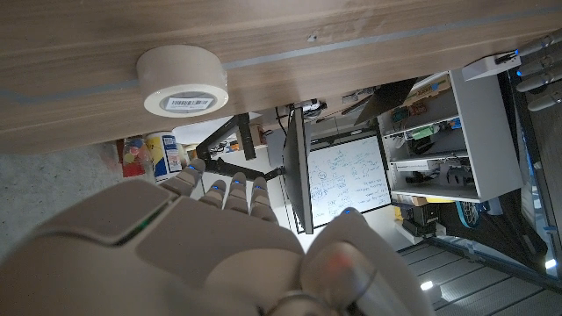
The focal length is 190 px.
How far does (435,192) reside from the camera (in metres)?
1.82

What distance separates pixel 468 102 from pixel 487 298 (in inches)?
52.71

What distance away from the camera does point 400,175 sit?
2.21 meters

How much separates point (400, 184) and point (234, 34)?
2479mm

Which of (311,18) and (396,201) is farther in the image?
(396,201)

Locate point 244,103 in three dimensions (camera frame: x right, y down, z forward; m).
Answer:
(-0.088, -0.148, 0.523)

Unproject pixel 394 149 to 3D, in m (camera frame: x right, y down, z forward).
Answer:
(1.319, -0.135, 2.182)

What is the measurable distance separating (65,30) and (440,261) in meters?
2.72

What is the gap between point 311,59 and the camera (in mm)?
400

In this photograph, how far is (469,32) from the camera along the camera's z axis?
0.55 metres

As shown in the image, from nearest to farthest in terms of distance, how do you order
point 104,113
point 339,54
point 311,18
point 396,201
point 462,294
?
point 311,18, point 104,113, point 339,54, point 462,294, point 396,201

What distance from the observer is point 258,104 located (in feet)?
1.89

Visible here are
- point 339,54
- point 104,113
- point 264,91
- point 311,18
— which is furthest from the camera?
point 264,91

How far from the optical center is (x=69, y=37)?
0.19m

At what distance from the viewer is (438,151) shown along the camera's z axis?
6.084ft

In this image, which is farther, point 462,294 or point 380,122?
point 380,122

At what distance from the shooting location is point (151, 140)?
76.4cm

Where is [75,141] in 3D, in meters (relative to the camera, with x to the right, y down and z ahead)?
(-0.440, -0.042, 0.424)

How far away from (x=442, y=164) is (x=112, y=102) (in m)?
2.34

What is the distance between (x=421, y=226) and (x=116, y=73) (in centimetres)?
289.5

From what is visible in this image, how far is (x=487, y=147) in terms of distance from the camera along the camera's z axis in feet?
4.84

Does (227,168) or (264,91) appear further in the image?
(227,168)

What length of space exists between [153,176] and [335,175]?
170.0 cm
